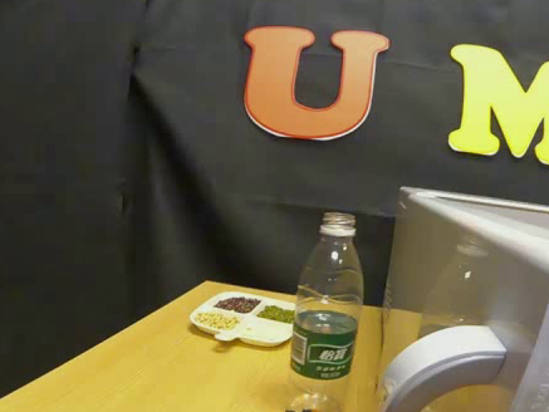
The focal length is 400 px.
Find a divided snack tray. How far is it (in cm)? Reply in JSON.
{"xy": [235, 323], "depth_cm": 52.4}
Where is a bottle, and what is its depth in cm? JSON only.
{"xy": [331, 279], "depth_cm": 33.2}
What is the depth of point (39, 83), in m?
0.55
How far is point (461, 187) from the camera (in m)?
0.78
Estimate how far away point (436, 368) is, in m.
0.13
